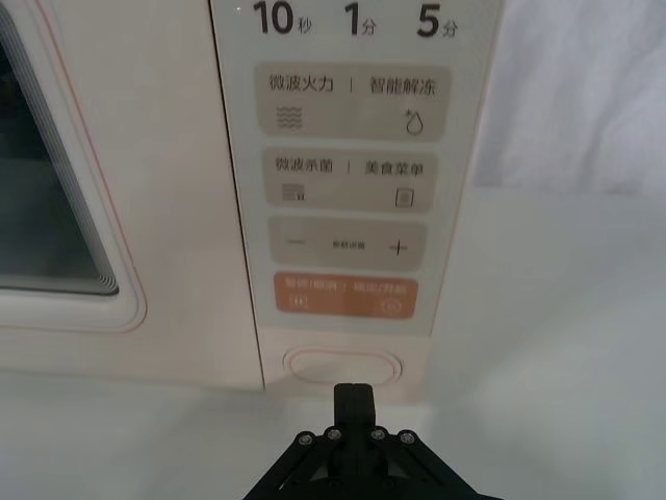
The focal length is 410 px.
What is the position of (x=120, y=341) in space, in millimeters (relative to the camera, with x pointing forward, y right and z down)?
(206, -107, 45)

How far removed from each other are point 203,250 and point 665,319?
315 mm

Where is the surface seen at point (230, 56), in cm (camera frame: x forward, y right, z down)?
(12.0, -3.0, -5.7)

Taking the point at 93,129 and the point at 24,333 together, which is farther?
the point at 24,333

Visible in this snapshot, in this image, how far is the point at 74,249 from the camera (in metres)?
0.178

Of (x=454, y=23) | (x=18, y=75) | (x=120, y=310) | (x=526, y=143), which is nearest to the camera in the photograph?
(x=454, y=23)

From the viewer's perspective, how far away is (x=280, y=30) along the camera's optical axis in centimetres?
11.4

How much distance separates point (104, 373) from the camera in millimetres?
226

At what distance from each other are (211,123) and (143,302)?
3.83 inches

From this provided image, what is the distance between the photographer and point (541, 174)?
20.12 inches

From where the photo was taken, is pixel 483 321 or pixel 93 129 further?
pixel 483 321

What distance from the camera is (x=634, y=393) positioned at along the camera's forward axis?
238mm

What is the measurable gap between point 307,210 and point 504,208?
1.026 feet

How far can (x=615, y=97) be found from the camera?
0.451 meters

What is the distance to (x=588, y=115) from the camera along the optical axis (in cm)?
46.5

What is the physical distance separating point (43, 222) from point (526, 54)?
0.470 m

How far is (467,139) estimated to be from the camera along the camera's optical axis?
0.128 metres

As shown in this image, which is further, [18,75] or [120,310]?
[120,310]

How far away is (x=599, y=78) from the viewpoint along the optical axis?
17.43 inches

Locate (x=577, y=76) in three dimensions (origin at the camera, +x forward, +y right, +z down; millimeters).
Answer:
(444, 268, -192)

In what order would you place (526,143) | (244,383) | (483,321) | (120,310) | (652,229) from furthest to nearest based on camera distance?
(526,143), (652,229), (483,321), (244,383), (120,310)

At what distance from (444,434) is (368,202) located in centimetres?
14.3

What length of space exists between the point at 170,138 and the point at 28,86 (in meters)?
0.049
